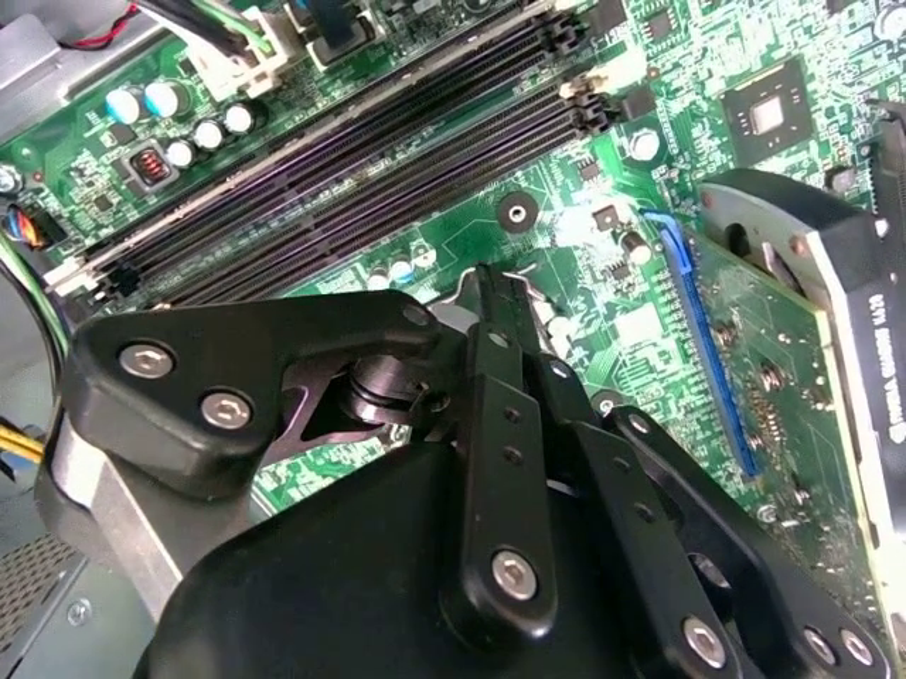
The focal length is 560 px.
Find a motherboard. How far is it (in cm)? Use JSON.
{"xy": [530, 137], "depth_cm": 14.7}
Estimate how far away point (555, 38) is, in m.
0.13
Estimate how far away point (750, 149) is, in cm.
15.6
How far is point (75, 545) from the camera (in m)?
0.08
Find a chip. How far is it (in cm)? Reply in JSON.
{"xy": [769, 113], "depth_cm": 15.2}
